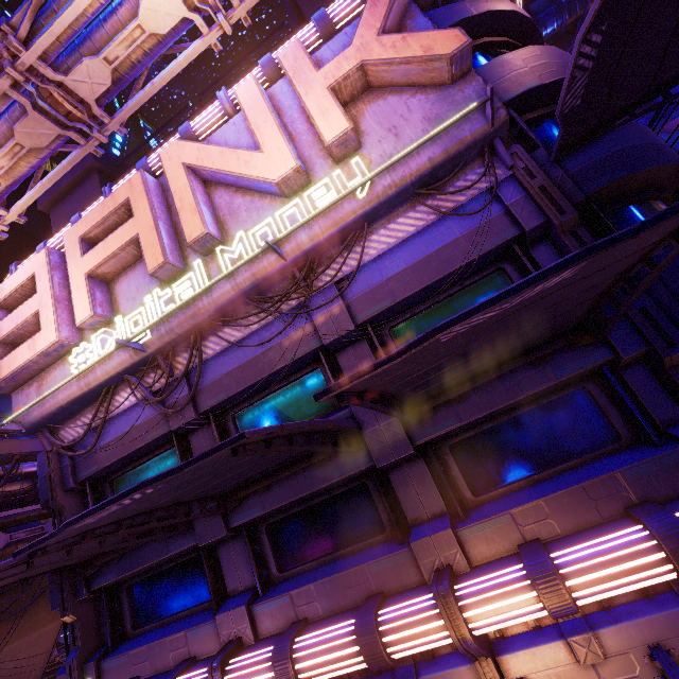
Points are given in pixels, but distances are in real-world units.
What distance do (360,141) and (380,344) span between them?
4.63m

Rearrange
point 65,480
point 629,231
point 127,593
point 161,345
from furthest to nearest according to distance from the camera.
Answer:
point 65,480 → point 127,593 → point 161,345 → point 629,231

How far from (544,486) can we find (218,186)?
10354 millimetres

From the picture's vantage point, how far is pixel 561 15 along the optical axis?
35.5 m

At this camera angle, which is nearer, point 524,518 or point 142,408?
point 524,518

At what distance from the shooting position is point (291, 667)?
6250 mm

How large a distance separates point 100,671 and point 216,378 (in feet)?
26.5

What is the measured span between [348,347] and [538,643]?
21.4 feet

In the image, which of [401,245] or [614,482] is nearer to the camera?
[614,482]

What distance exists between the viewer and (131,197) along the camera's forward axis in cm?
941

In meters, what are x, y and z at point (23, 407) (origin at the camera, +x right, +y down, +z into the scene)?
(-9.63, 2.09, 10.36)

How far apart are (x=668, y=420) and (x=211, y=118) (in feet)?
43.9

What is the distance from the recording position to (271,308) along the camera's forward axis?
8.77 metres

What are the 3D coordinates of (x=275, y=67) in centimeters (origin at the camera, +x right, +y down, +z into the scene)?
(-182, -773, 965)

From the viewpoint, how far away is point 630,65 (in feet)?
17.8

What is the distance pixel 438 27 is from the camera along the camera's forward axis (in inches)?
352

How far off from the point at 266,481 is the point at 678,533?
7.17m

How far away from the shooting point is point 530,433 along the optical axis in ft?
23.0

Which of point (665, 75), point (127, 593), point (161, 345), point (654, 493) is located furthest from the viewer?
point (127, 593)

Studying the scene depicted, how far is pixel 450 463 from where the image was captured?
7.29 m

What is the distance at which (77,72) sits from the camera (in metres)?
9.04

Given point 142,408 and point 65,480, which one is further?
point 65,480

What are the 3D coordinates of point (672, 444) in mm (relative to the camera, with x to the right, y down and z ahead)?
(5652, 1776, 5770)
